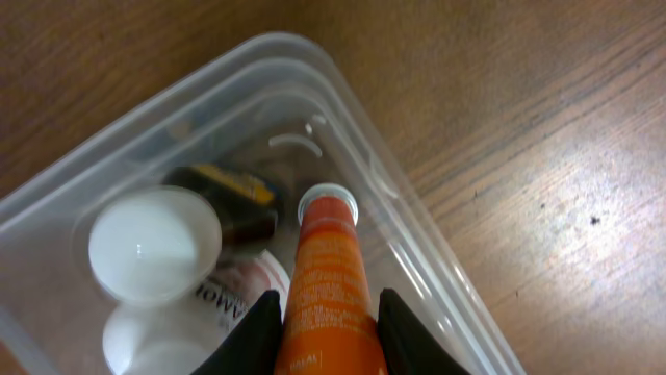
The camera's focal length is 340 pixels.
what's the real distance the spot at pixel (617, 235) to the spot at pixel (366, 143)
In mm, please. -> About 175 millimeters.
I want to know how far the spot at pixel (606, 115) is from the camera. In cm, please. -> About 20.8 centimeters.
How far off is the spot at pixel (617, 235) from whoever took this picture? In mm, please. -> About 217 millimeters.
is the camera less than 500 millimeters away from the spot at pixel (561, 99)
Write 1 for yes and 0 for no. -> 1
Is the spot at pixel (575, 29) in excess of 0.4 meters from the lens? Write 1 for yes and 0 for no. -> 0
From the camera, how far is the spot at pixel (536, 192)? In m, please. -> About 0.212 meters.
